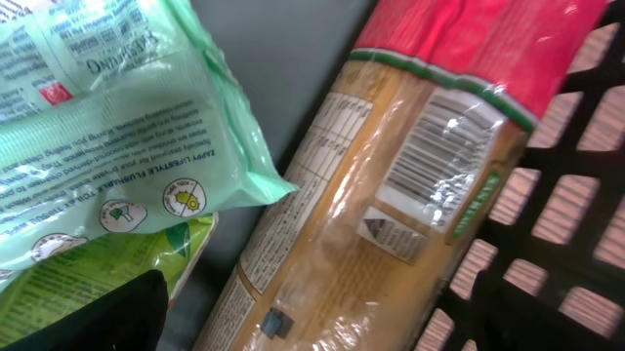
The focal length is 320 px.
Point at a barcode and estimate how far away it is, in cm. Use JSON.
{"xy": [443, 152], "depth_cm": 11.1}
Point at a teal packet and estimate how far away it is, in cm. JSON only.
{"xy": [166, 139], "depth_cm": 9.0}
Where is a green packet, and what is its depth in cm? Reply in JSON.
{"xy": [70, 279], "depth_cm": 10.3}
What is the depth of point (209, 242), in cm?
15.1
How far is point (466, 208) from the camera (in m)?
0.114
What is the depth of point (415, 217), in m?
0.113
